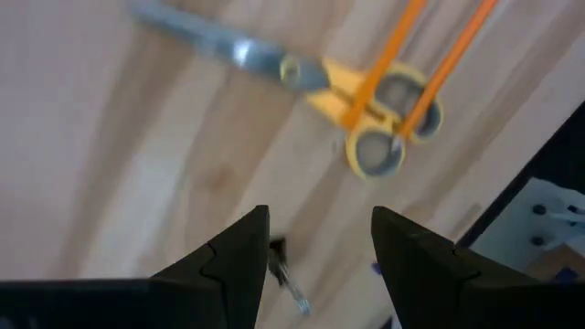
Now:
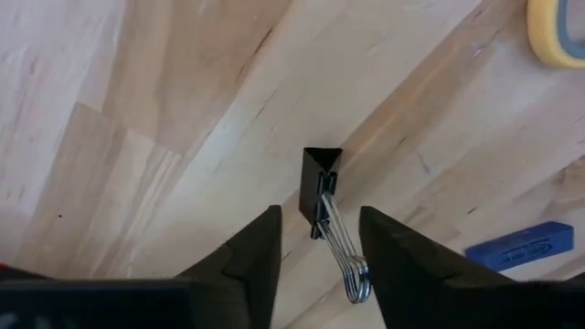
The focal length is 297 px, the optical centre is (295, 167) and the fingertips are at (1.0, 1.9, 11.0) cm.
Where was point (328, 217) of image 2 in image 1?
[284, 274]
